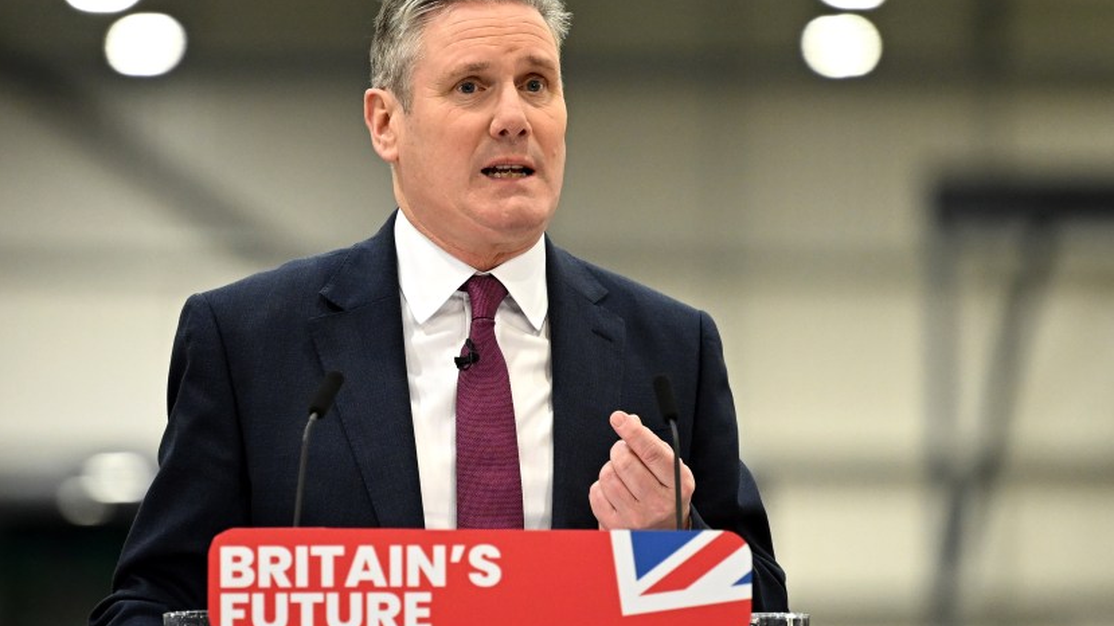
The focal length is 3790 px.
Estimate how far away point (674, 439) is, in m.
4.309
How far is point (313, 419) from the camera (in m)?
4.289
